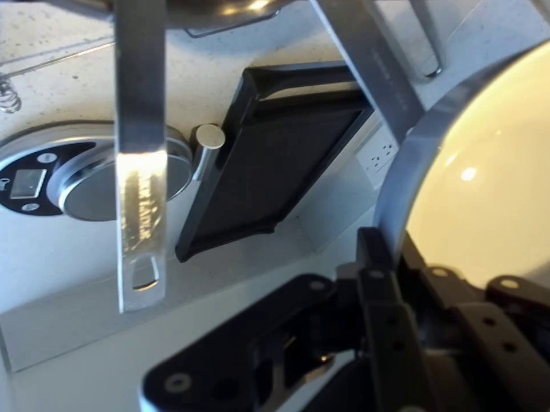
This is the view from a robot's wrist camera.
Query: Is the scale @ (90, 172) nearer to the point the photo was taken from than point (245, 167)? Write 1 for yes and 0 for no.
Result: 1
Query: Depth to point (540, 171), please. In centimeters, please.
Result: 18.5cm.
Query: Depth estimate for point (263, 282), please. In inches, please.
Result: 37.8in.
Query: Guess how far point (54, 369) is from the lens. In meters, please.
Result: 0.762m.
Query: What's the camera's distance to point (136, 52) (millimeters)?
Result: 147mm.
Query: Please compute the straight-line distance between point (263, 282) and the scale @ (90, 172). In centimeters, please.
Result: 58.1cm.
